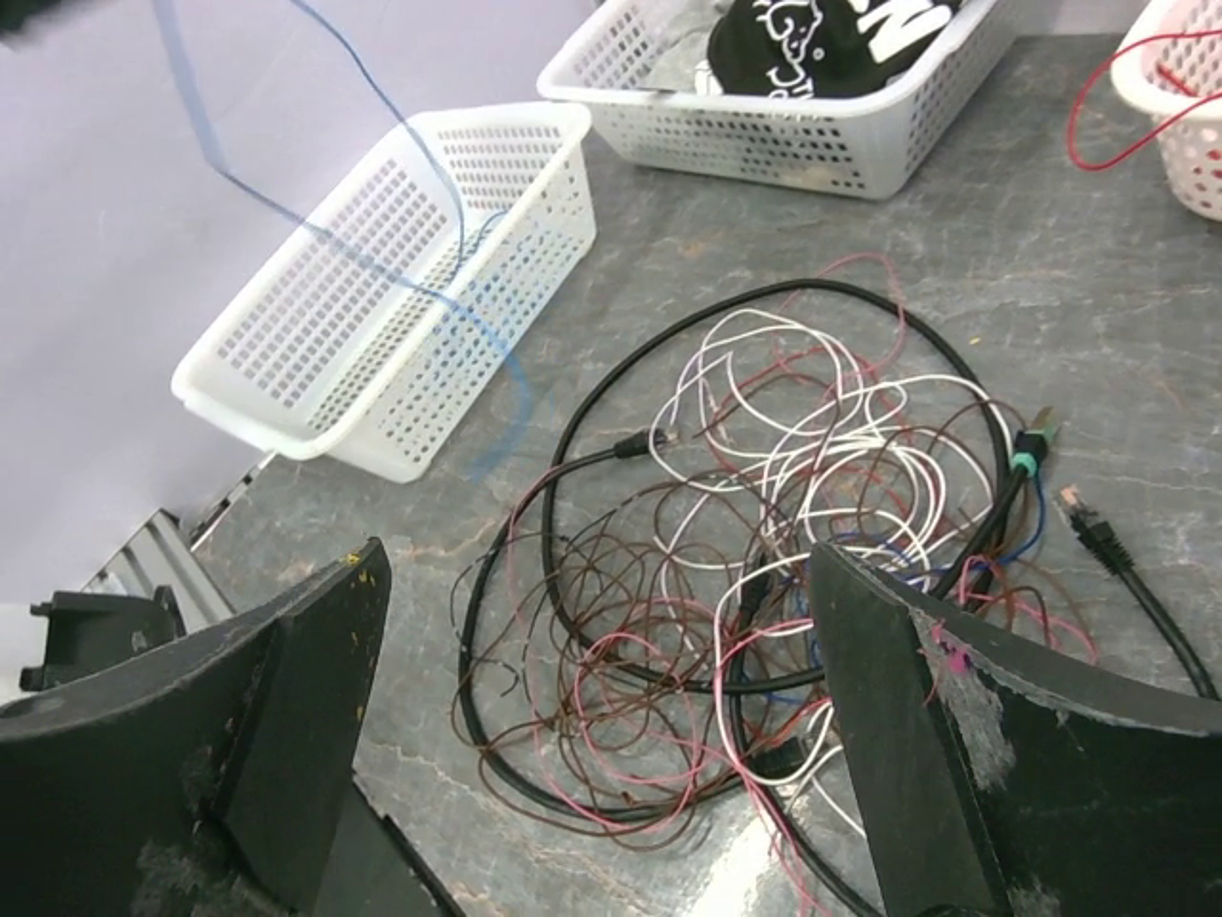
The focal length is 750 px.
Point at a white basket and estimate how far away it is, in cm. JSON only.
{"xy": [860, 148], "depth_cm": 47.4}
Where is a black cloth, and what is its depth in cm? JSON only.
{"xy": [783, 48], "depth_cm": 49.8}
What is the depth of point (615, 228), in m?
0.647
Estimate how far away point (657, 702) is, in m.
0.392
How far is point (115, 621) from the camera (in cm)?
41.1
